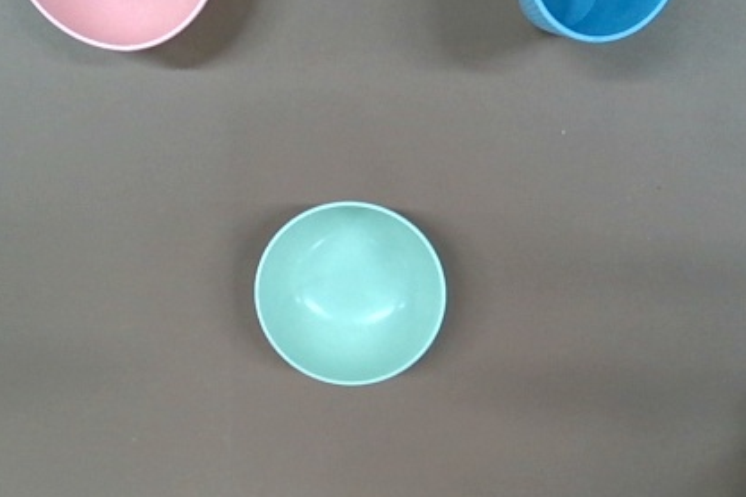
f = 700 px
Q1. Would a 20 centimetres slot accommodate the bowl at [351, 279] widthwise?
A1. Yes

